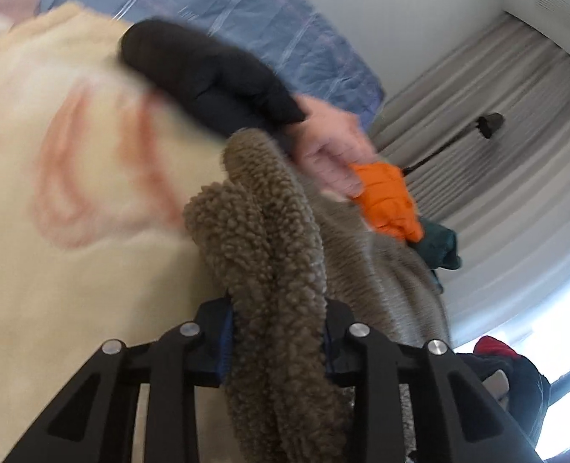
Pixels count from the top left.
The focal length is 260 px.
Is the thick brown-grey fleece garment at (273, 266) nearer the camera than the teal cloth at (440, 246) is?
Yes
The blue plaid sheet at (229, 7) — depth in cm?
Around 69.3 centimeters
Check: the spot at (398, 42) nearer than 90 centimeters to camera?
No
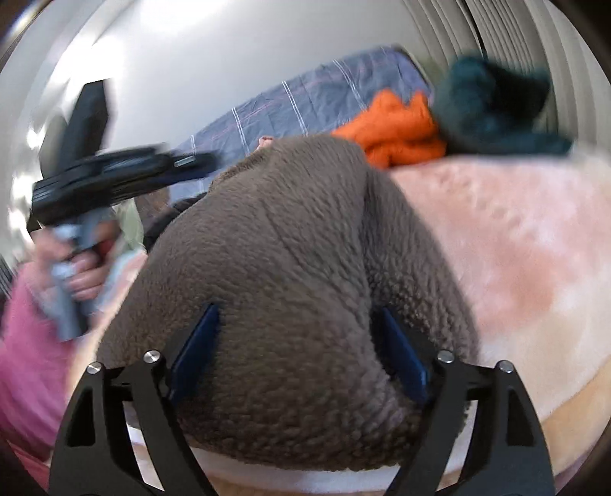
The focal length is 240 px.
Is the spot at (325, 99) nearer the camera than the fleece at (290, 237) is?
No
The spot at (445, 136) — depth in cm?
Around 30.5 centimeters
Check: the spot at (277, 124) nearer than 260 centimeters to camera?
Yes
